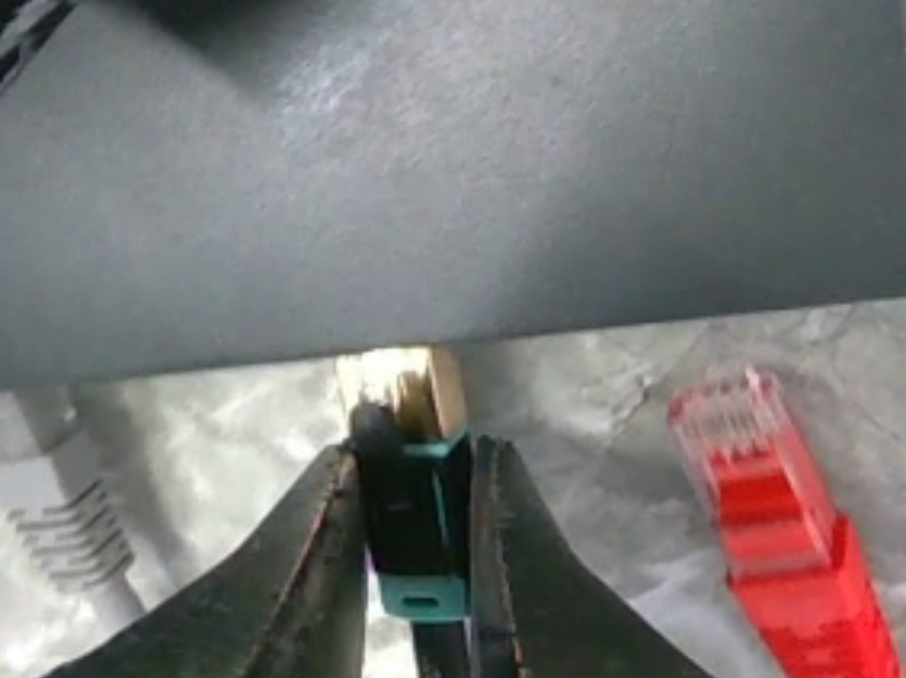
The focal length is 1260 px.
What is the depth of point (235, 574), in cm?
10.2
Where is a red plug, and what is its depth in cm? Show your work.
Position in the image: (792, 545)
Opposite edges: (728, 562), (845, 519)
Apparent size = √((845 − 728)² + (562 − 519)²) = 125 px
Actual size ≈ 1.4 cm
Distance = focal length × actual size / apparent size = 1260 × 1.4 / 125 = 14.1 cm
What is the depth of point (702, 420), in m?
0.138
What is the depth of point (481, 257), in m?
0.119
